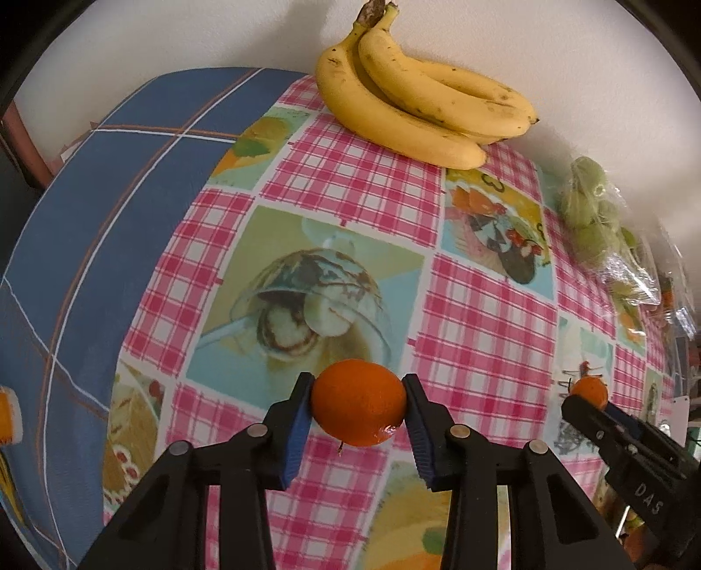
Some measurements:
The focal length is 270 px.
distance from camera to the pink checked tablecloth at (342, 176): 17.9cm.
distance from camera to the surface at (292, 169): 17.4cm.
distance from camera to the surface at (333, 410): 8.9cm.
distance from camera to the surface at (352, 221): 16.7cm.
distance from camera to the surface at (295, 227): 15.9cm.
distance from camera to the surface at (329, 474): 12.4cm.
